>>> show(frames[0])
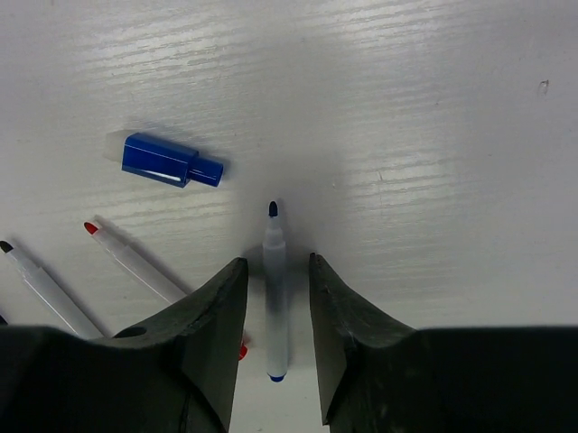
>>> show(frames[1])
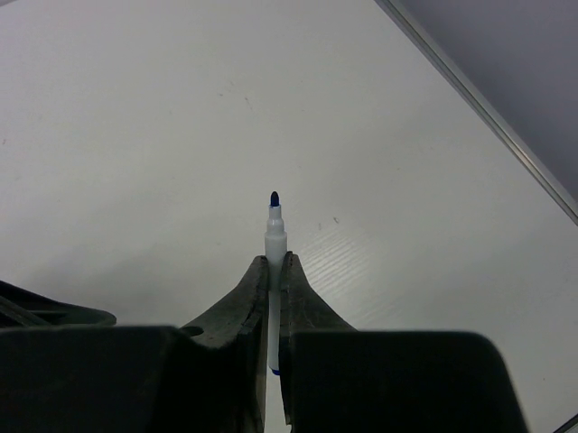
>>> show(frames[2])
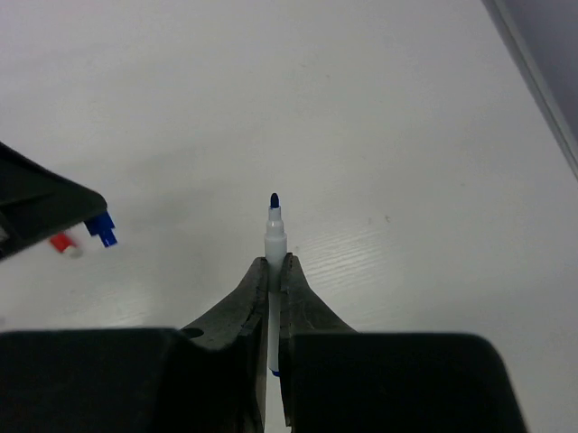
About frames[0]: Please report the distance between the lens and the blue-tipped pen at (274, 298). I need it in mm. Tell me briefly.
151 mm from the camera.
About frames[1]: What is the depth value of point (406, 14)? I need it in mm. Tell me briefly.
About 445 mm from the camera.
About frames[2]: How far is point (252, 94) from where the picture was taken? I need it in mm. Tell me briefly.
Around 378 mm.
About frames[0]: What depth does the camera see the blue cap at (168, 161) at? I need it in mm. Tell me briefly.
Looks like 120 mm.
